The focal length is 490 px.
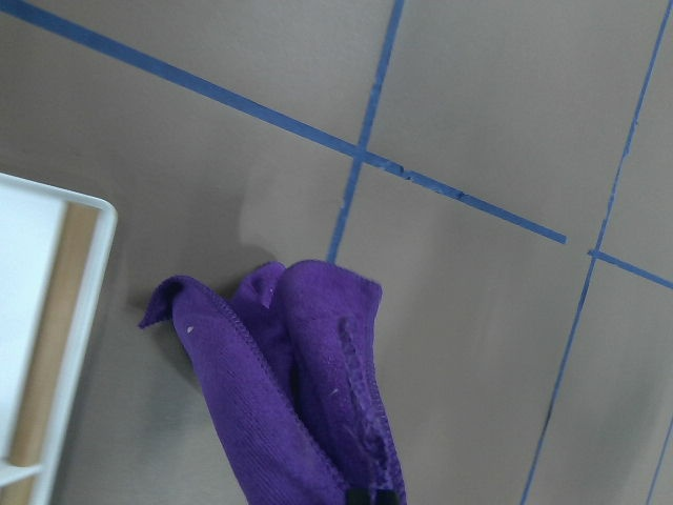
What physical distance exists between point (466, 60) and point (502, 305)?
10.47 inches

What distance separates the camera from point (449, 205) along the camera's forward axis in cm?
47.8

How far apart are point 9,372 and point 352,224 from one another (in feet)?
0.874

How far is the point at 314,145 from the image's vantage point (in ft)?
1.266

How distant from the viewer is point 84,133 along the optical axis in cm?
30.0

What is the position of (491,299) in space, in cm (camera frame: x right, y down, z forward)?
(17.1, 4.9, 54.1)

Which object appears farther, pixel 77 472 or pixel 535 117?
pixel 535 117

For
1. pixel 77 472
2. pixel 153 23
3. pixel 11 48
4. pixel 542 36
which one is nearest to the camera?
pixel 11 48

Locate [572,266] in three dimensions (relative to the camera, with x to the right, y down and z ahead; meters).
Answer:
(0.295, 0.014, 0.612)

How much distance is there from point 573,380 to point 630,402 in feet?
0.624

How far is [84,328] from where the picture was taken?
1.040 feet

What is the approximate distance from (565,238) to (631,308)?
0.736ft

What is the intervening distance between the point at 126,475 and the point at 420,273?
299 mm

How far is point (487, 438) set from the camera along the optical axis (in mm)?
587

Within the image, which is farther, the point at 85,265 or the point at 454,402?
the point at 454,402

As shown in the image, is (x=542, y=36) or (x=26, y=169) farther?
(x=542, y=36)

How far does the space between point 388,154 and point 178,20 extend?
19.5 cm

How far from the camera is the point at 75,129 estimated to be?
11.68 inches

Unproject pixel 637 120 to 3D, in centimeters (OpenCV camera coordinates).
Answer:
(38.6, -17.4, 62.6)

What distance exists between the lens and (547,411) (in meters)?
0.647

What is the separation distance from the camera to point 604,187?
614mm

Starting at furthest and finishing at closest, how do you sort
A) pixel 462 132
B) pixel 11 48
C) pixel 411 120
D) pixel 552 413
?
pixel 552 413 → pixel 462 132 → pixel 411 120 → pixel 11 48

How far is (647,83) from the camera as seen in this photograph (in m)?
0.621
